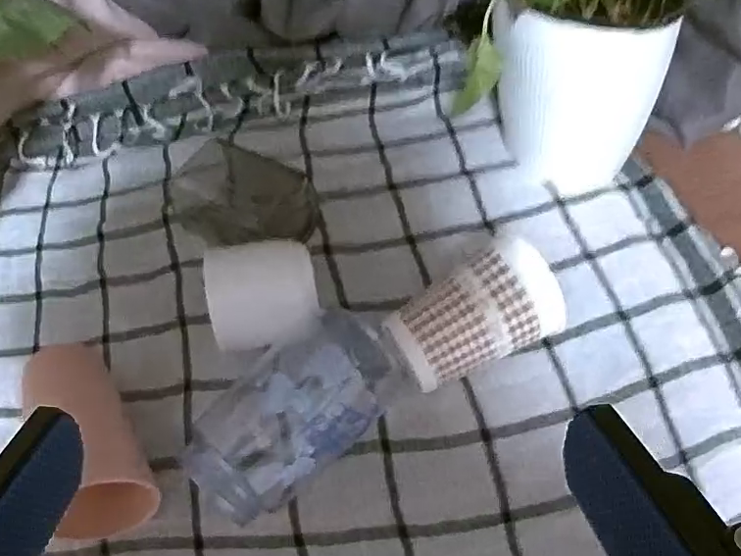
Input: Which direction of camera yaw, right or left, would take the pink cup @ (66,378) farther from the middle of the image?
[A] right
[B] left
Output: A
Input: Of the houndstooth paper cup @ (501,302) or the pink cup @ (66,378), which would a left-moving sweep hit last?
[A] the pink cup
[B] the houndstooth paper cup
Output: A
